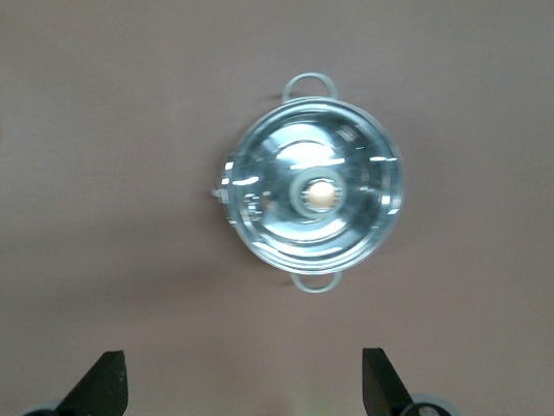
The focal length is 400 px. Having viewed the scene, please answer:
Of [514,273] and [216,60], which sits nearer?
[216,60]

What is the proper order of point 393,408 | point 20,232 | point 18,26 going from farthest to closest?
1. point 20,232
2. point 18,26
3. point 393,408

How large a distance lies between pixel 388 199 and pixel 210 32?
14.95 inches

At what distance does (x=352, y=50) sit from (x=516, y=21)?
276 mm

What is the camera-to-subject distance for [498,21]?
25.96 inches

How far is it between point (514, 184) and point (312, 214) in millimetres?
425

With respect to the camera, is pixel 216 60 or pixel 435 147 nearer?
pixel 216 60

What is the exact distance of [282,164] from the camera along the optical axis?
0.624 metres

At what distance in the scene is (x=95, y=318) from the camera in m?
0.695

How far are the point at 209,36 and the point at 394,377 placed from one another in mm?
621

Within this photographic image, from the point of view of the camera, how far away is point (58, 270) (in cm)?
67.8

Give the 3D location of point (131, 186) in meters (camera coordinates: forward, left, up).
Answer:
(0.664, 0.243, 0.035)

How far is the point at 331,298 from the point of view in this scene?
2.357ft

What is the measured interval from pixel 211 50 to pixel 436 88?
37.7 cm

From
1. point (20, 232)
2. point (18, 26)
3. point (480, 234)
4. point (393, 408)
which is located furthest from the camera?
point (480, 234)

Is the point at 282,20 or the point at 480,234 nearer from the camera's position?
the point at 282,20

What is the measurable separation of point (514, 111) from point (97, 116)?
698 millimetres

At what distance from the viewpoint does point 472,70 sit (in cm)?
67.0

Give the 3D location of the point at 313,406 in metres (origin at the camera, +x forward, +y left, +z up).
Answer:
(0.750, -0.069, -0.374)

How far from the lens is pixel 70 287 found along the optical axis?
68.4cm

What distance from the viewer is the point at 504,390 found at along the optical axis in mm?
772

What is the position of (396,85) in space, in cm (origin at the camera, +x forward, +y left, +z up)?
(66.6, -19.8, 20.3)

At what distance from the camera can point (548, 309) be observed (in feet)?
2.462
